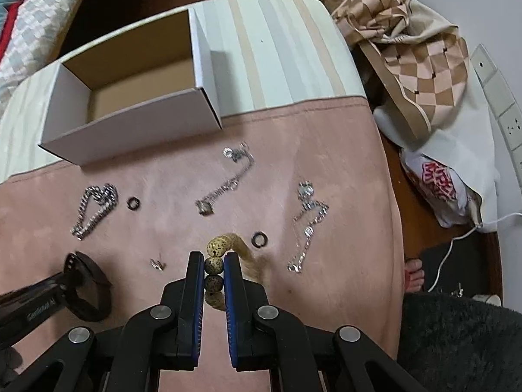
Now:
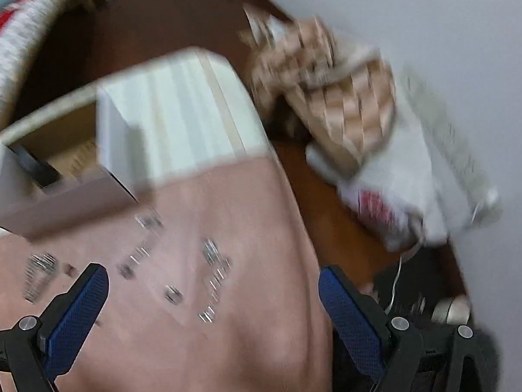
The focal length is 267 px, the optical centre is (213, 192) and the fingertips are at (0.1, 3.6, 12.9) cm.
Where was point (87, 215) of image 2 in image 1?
[161, 141]
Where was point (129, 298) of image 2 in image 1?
[207, 238]
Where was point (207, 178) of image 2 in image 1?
[303, 114]
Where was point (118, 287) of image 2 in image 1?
[193, 226]
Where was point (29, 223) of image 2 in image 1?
[88, 147]
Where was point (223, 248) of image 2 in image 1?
[318, 193]
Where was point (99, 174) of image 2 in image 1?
[185, 88]
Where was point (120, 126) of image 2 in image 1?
[205, 45]
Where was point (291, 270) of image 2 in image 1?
[387, 229]
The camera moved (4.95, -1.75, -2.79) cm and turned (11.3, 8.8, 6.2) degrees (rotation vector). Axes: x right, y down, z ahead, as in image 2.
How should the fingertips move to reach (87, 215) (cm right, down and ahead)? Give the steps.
Match in image 1: (161, 141)
Lens distortion: too large to triangulate
Depth by eye ≈ 28.1 cm
Right of the camera ≈ -14.4 cm
Down from the camera ≈ 2.6 cm
Offset = (right, down, depth) − fingertips = (-14.4, 2.6, 28.1) − (0.1, 3.6, 12.9) = (-14.5, -1.0, 15.2) cm
Between the fingers? no
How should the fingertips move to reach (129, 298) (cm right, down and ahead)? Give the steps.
Match in image 1: (207, 238)
Lens distortion: too large to triangulate
Depth by eye ≈ 24.2 cm
Right of the camera ≈ -8.4 cm
Down from the camera ≈ 10.5 cm
Offset = (right, down, depth) − fingertips = (-8.4, 10.5, 24.2) − (0.1, 3.6, 12.9) = (-8.5, 6.9, 11.3) cm
Between the fingers? no
